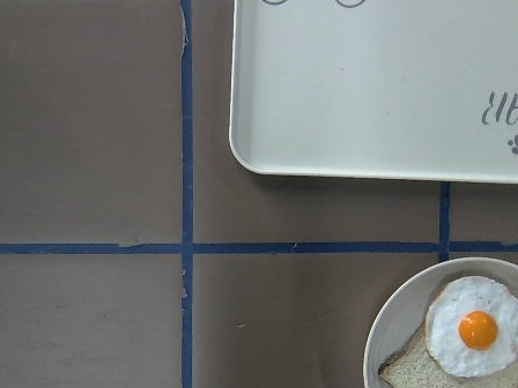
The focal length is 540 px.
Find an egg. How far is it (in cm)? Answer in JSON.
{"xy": [475, 320], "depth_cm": 47.8}
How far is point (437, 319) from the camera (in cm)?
48.5
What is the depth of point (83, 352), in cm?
51.2
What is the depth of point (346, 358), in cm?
51.3
